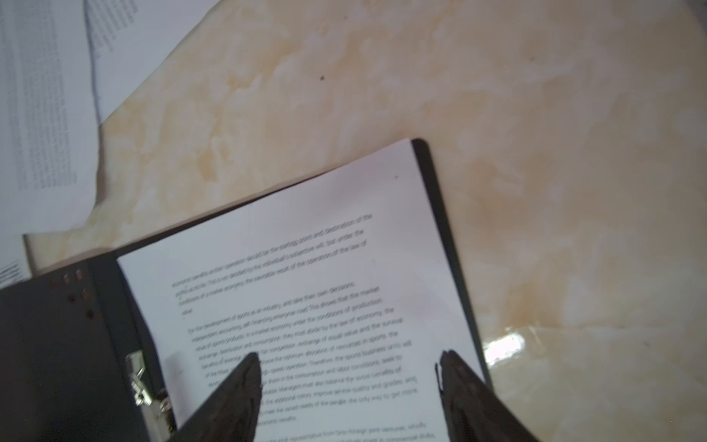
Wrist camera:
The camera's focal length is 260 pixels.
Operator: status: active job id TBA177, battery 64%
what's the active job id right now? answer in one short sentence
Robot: the active job id is TBA177.
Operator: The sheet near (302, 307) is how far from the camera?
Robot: The sheet near (302, 307) sits 15.7cm from the camera.
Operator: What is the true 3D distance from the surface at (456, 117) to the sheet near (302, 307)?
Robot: Straight-line distance, the surface at (456, 117) to the sheet near (302, 307): 13.4cm.
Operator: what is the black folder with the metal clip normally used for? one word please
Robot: filing
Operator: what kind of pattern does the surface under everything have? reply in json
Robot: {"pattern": "marbled"}
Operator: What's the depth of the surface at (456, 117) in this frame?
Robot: The surface at (456, 117) appears at a camera distance of 13.5cm.
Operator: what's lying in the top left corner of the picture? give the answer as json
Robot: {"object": "sheets of printed paper"}
